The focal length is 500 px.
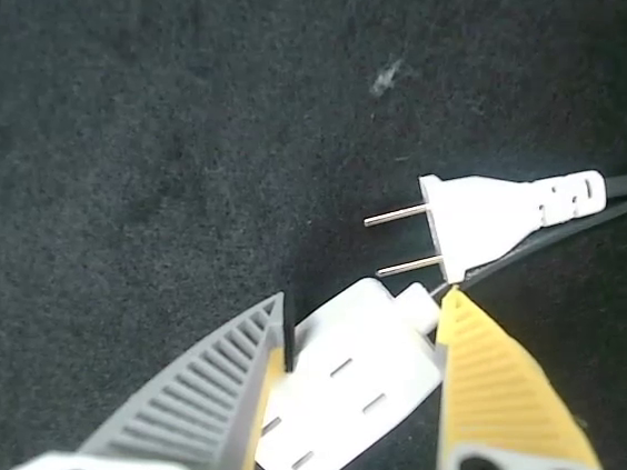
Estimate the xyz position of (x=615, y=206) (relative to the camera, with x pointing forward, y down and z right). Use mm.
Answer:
(121, -7, 72)

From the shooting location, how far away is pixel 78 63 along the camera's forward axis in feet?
0.389

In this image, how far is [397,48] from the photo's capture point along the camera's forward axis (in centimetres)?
11.4

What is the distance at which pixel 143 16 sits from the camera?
0.377ft

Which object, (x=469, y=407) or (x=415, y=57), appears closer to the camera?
(x=469, y=407)

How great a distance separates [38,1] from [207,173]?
0.054 meters

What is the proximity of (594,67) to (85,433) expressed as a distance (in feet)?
0.536

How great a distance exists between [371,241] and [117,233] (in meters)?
0.065

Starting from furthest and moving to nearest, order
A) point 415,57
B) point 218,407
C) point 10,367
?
point 10,367
point 415,57
point 218,407

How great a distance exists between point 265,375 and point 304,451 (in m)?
0.031

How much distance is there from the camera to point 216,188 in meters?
0.125

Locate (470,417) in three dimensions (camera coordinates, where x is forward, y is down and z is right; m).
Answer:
(0.087, 0.031, 0.027)

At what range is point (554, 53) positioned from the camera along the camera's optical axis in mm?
113

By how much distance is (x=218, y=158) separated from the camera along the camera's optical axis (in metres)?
0.123

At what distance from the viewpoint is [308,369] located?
11.8 centimetres

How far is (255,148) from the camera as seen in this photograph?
12.2 centimetres

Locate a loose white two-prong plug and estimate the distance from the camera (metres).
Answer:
[495, 210], 0.111 metres

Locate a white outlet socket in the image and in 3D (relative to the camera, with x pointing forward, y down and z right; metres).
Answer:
[344, 395], at (0.118, 0.037, 0.007)

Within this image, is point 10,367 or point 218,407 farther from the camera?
point 10,367
